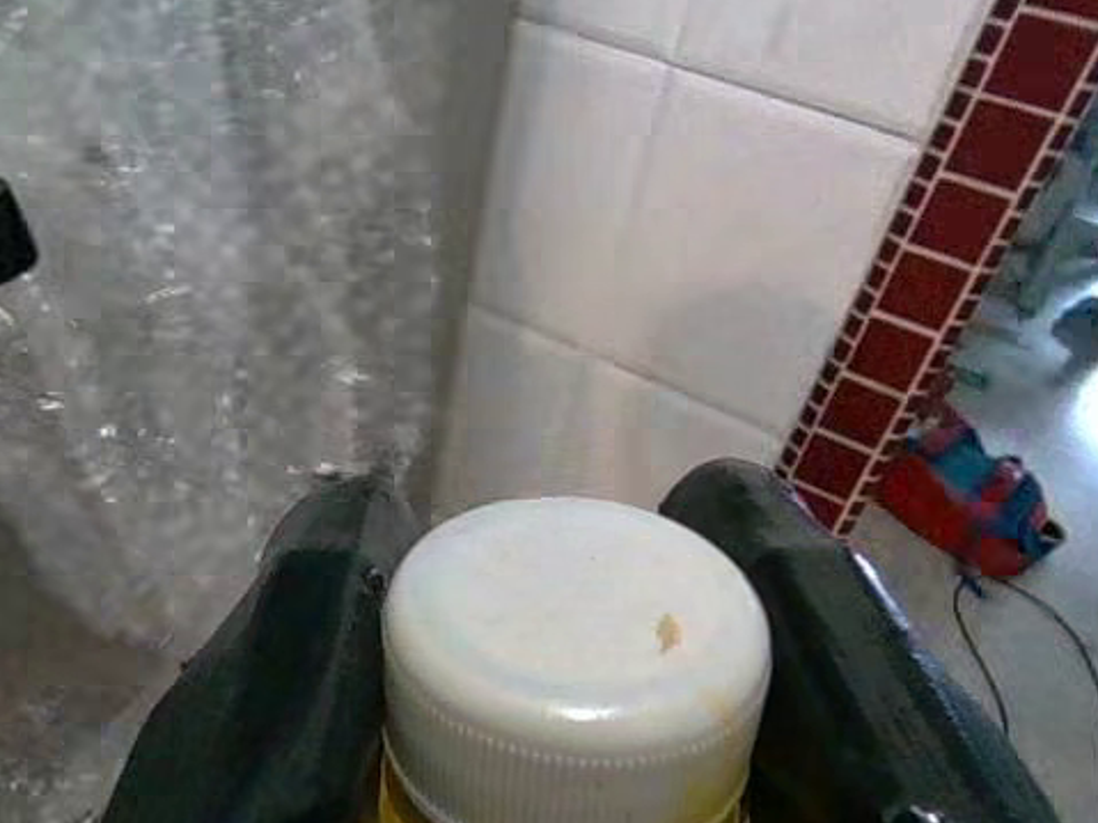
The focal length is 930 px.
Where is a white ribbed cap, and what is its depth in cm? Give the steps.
Pixel: (576, 647)
Endpoints: (388, 686), (766, 686)
Span in the image = 766 - 388 = 378 px
True span ~ 2.6 cm
Depth = focal length * true span / span in the image = 930 * 2.6 / 378 = 6.4 cm
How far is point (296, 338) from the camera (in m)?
0.31
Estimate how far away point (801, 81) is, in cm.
62.0
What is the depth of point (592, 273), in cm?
74.6
